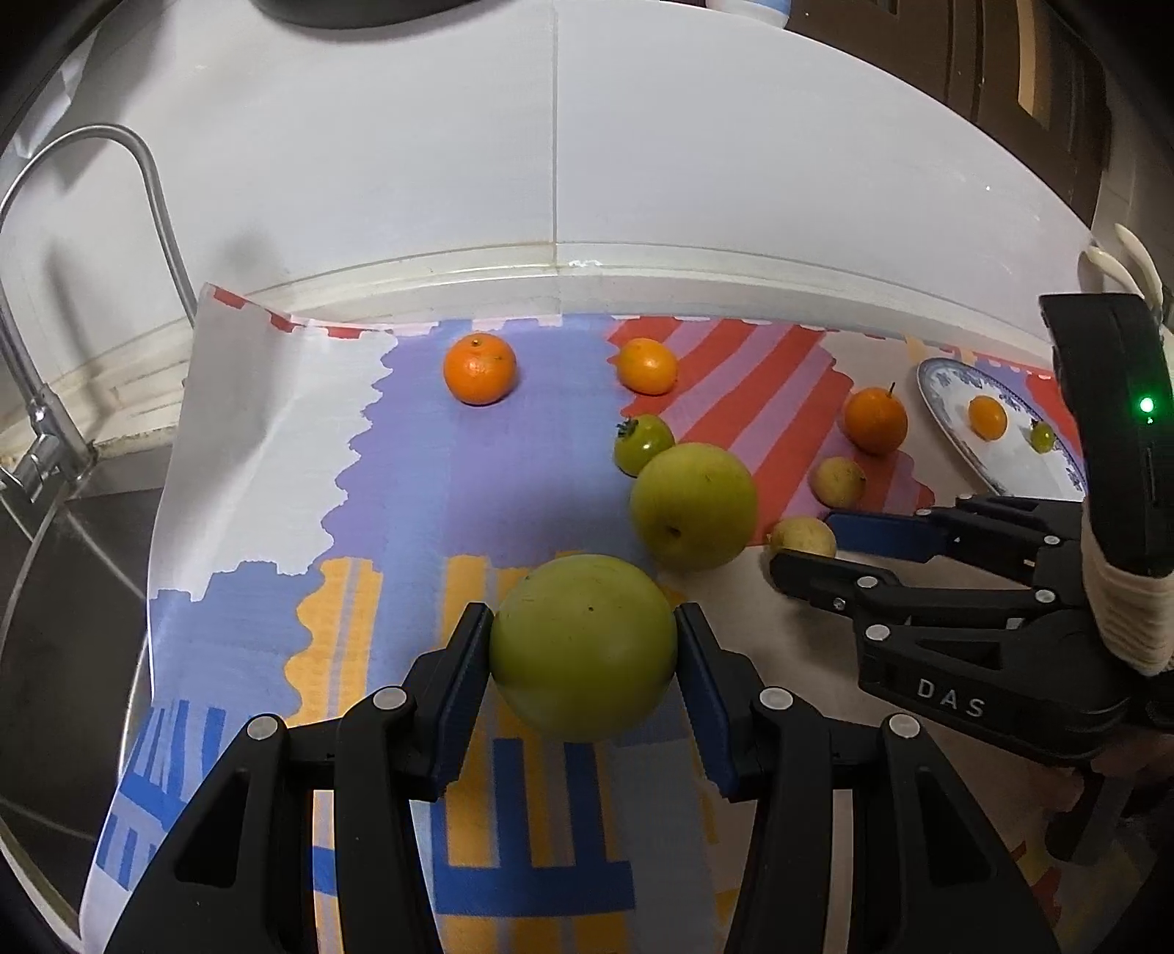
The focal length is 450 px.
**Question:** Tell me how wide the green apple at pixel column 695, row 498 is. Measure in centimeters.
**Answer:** 4.6 centimeters

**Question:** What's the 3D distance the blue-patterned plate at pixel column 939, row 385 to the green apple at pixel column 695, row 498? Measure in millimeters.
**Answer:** 300 millimeters

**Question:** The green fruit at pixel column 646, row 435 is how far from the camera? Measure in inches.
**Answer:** 7.7 inches

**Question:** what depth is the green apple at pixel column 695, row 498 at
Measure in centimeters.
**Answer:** 14.7 centimeters

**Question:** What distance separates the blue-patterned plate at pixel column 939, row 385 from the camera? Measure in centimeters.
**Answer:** 27.5 centimeters

